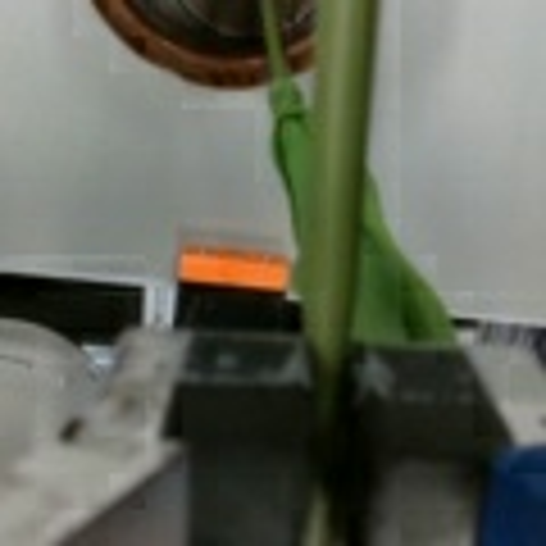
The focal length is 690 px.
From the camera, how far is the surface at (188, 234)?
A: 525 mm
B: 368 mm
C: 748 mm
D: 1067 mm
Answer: B
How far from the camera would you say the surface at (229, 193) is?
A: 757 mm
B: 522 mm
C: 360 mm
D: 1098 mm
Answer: C
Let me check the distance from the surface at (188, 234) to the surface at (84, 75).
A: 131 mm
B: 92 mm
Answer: B
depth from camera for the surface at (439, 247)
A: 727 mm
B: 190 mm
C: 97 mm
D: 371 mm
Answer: D
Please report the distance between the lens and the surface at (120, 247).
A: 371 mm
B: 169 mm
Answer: A
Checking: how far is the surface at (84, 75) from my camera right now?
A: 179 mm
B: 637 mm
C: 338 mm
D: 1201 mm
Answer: C
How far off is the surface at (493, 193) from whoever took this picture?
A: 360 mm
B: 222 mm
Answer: A
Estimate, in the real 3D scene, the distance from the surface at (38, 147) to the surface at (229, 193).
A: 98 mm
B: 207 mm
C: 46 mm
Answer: A
